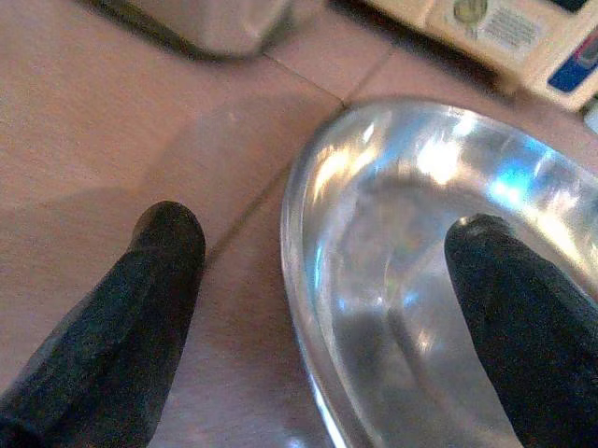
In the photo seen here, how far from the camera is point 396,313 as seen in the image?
119 millimetres

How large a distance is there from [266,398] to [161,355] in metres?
0.037

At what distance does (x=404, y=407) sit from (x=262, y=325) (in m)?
0.045

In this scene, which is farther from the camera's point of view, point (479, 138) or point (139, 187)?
point (479, 138)

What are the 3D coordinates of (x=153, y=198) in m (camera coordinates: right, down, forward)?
(-0.049, -0.009, 0.125)

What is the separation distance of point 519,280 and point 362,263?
0.058 metres

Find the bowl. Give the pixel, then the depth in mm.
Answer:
(420, 280), 131 mm

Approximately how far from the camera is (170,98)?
15.9 cm

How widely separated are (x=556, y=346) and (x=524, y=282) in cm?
1.3

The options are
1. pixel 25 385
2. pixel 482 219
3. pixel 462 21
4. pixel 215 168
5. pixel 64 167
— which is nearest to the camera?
pixel 25 385

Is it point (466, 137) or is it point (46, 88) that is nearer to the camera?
point (46, 88)

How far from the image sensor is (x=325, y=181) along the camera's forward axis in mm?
131

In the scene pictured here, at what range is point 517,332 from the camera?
0.233 ft

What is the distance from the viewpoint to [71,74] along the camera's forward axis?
0.149 m

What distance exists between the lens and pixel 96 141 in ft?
0.434

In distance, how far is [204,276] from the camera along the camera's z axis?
0.112 meters

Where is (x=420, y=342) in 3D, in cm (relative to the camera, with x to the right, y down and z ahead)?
(3.7, 3.6, 11.5)

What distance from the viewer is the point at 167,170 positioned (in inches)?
5.30
